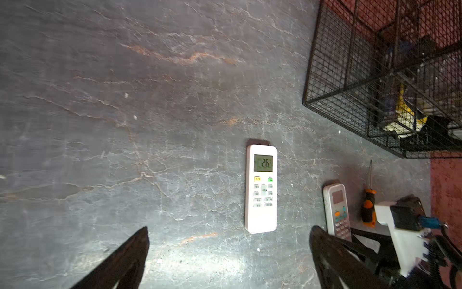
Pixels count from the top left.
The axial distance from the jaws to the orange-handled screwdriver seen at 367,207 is 8.0 in.
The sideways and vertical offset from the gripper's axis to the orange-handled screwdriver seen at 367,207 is 12.6 in to the right and 7.9 in down.
